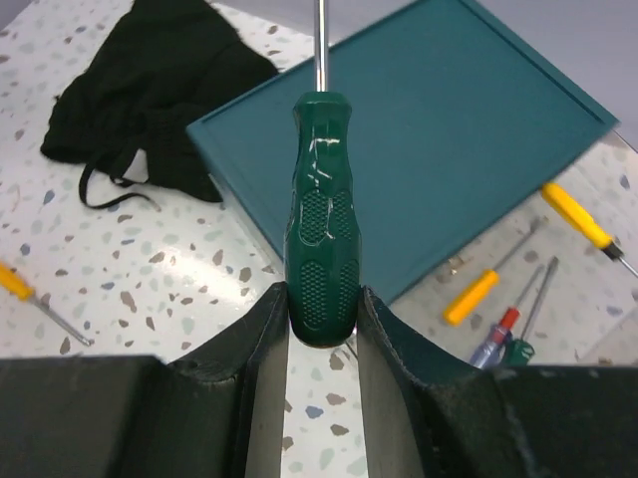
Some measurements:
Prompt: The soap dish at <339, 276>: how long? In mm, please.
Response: I can't tell, because I don't see any soap dish.

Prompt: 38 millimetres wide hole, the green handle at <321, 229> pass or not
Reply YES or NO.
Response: YES

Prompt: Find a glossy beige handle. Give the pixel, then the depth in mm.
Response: No glossy beige handle in view, so I can't say.

